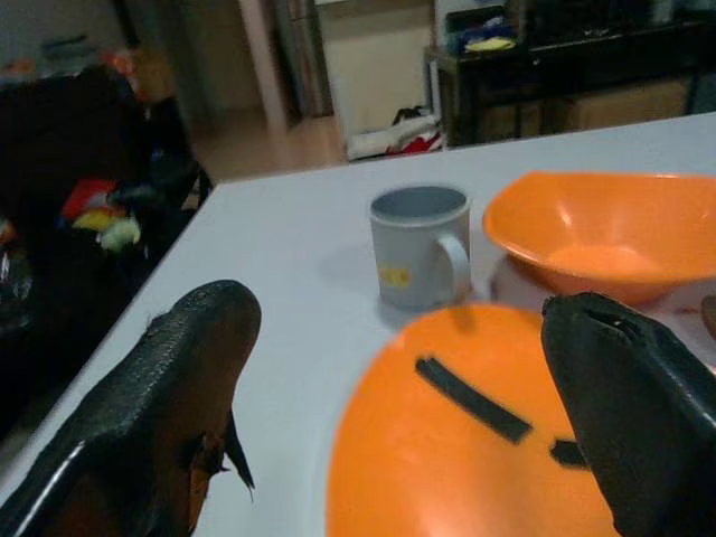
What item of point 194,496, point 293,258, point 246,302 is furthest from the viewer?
point 293,258

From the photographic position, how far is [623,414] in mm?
73

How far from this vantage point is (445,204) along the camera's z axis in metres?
0.38

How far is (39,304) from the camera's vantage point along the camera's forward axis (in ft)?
3.22

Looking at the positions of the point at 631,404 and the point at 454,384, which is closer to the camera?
the point at 631,404

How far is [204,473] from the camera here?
7.2 cm

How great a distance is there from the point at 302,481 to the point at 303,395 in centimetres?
6.6

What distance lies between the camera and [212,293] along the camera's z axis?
87 millimetres

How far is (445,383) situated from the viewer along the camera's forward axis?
29.2cm

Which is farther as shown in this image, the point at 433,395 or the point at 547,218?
the point at 547,218

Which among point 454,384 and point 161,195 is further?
point 161,195

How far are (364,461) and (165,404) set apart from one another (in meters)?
0.21

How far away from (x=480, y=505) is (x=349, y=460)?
0.231 ft

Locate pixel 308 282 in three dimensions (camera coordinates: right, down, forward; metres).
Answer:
(-0.052, 0.014, 0.441)

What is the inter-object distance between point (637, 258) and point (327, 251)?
0.947 ft

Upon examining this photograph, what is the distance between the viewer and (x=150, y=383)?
63 millimetres

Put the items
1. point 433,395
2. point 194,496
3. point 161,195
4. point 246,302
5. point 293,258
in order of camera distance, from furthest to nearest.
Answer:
point 161,195
point 293,258
point 433,395
point 246,302
point 194,496

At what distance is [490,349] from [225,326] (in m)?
0.26

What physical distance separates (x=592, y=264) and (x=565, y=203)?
6.5 centimetres

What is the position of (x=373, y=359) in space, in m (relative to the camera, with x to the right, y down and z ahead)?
(0.008, 0.067, 0.334)

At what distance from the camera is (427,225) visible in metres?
0.32

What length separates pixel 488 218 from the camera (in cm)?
37.0

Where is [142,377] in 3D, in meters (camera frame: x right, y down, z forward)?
(-0.031, 0.015, 0.064)
